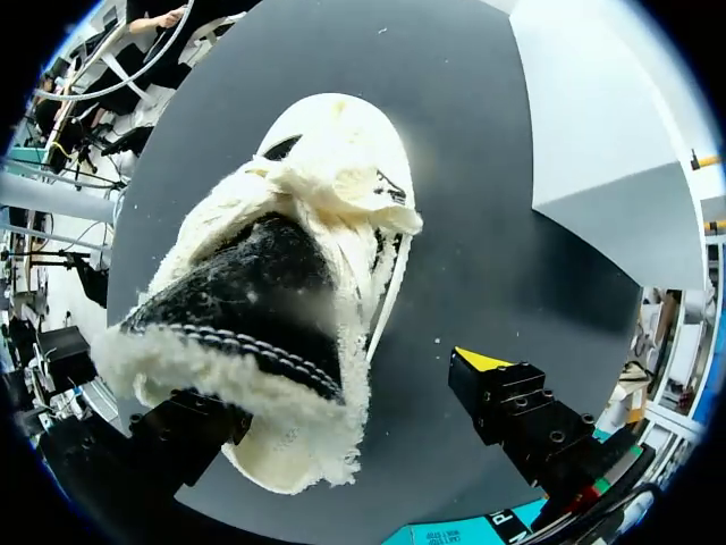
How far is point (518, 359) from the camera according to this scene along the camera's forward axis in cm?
15.9

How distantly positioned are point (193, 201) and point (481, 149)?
0.754ft

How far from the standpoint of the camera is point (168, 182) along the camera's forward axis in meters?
0.146

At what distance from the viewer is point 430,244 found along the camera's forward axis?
0.154 meters

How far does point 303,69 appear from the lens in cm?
15.0

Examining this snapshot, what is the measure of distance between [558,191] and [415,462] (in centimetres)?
24.9

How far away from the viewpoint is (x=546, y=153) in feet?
0.464

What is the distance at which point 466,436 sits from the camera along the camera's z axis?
0.159 meters

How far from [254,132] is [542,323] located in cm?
28.1

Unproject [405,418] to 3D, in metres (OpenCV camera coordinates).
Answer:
(0.031, 0.113, 0.156)

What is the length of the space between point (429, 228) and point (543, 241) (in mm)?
107

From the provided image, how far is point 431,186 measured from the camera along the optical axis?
154 millimetres

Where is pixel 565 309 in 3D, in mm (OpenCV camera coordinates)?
(184, 36, 161)

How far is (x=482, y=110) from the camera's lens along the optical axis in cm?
15.5
